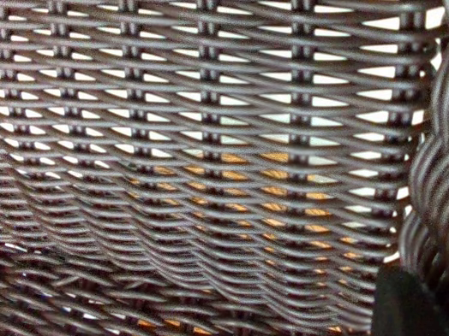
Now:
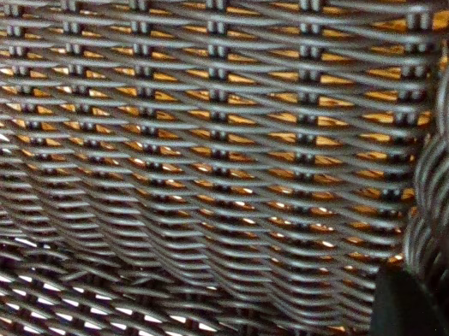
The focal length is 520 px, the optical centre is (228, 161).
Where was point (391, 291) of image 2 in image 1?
on the gripper
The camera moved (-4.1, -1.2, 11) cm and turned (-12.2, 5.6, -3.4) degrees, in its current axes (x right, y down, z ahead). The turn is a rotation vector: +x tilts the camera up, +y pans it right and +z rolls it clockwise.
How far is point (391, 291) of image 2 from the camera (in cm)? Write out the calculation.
In image 1: it moves with the camera, so can't triangulate
Estimated depth: about 11.0 cm
